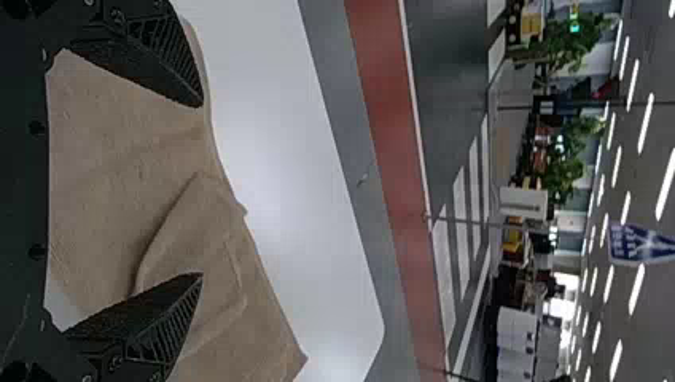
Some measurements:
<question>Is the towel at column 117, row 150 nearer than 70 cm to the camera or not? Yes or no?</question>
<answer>yes</answer>
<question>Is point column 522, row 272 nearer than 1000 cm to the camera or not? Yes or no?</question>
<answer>yes</answer>
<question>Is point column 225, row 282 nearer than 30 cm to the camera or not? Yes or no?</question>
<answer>no</answer>
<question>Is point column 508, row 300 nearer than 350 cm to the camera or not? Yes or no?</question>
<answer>no</answer>
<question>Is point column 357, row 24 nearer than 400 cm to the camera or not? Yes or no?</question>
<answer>yes</answer>
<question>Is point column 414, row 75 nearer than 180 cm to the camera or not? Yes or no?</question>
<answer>no</answer>
